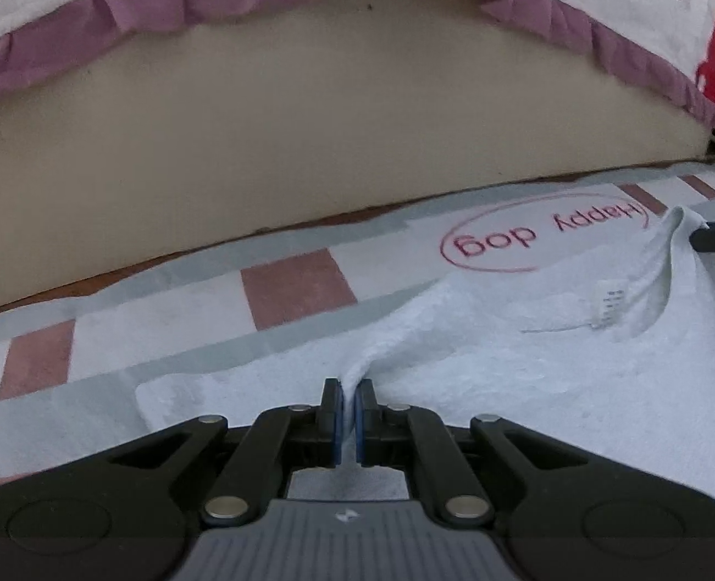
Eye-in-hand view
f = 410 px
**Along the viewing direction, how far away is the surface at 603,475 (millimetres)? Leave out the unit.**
63

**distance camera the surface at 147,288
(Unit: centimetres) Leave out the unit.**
26.2

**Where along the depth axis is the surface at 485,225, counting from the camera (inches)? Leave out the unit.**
12.1

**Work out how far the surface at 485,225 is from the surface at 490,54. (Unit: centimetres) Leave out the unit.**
16.2

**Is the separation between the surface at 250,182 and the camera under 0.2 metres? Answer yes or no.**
No

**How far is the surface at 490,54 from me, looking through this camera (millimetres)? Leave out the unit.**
309

